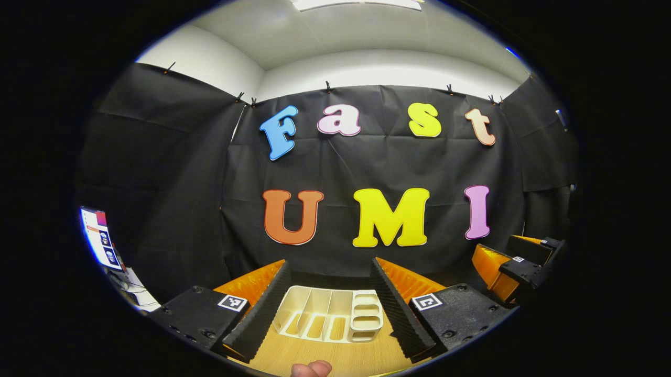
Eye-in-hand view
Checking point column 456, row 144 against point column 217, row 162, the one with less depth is point column 456, row 144.
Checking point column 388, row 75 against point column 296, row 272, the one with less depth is point column 296, row 272.
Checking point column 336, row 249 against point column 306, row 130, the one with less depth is point column 336, row 249.
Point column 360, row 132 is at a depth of 74 cm.
